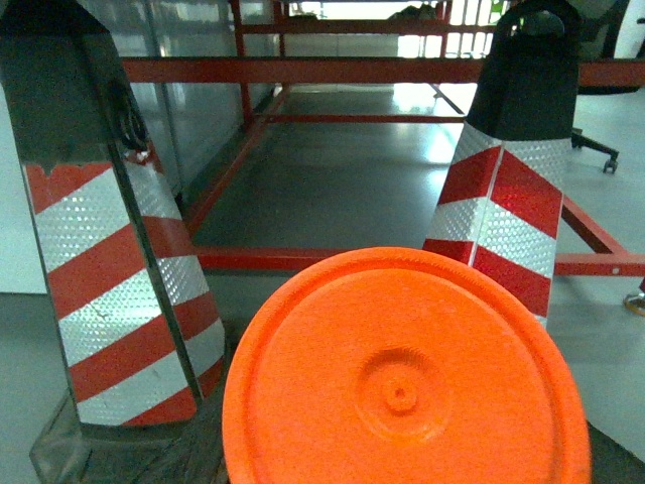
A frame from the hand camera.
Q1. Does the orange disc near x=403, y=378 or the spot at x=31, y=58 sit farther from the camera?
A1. The spot at x=31, y=58

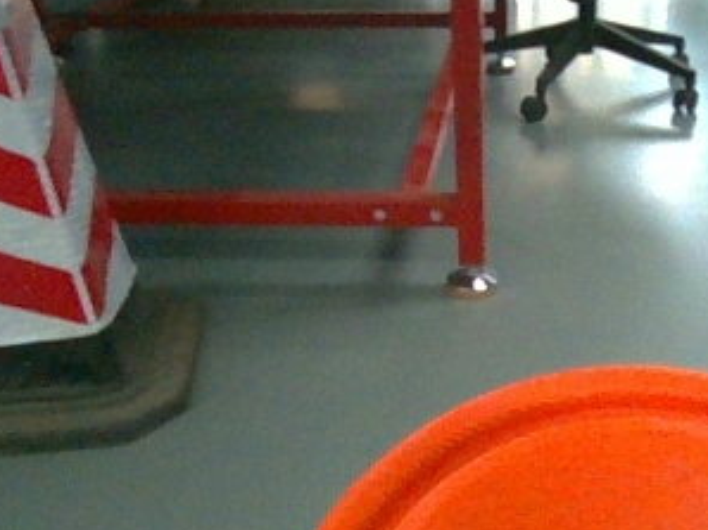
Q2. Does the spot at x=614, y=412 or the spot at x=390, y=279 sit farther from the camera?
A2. The spot at x=390, y=279

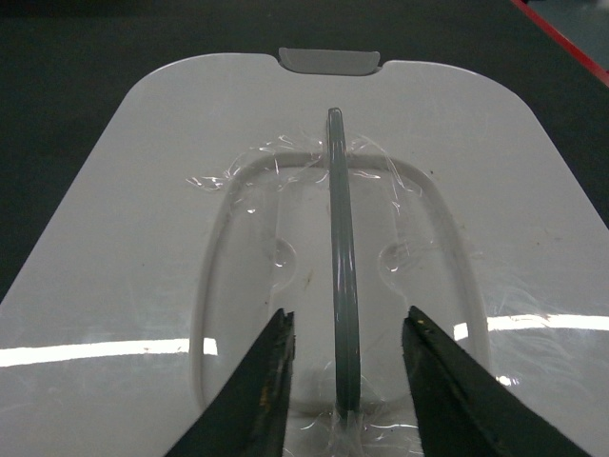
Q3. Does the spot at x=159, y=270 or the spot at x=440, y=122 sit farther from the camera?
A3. The spot at x=440, y=122

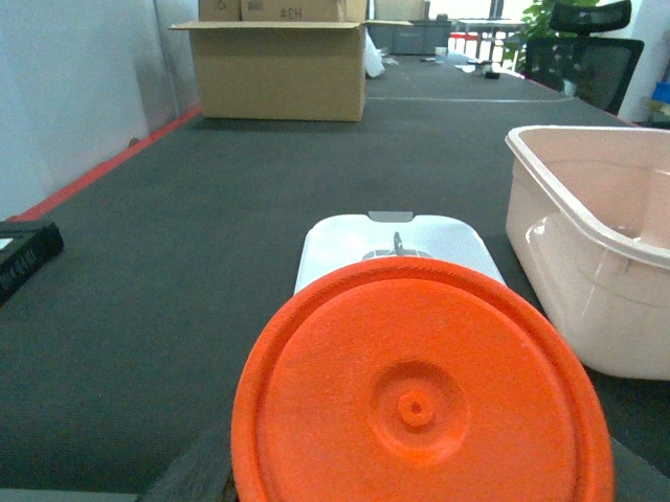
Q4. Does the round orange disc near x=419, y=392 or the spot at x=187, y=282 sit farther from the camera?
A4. The spot at x=187, y=282

